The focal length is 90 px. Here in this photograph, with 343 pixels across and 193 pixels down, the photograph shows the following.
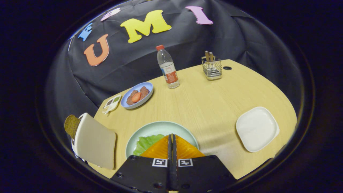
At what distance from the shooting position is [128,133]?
0.860ft

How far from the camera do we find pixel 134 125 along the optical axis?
11.61 inches

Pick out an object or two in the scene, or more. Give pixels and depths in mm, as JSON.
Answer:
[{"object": "pale wood-grain table", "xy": [214, 99], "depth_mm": 277}]

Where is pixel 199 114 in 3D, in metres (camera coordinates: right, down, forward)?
(0.077, 0.056, 0.249)

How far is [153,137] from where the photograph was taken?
0.20 metres

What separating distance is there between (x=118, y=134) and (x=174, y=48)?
0.71 m

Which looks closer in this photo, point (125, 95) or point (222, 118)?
point (222, 118)

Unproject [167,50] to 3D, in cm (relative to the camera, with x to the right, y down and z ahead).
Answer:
(-4.7, -41.6, 56.0)

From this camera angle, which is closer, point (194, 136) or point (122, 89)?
point (194, 136)

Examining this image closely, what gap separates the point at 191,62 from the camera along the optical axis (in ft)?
2.12

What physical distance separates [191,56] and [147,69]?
0.38 metres

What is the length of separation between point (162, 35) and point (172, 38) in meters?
0.08

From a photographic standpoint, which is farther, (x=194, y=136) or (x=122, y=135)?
(x=122, y=135)

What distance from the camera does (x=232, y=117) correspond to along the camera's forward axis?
195 millimetres

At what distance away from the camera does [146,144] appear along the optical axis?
179 mm

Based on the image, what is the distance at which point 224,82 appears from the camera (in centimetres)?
33.1

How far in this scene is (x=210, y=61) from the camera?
0.973ft

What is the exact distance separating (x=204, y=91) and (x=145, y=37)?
625 mm
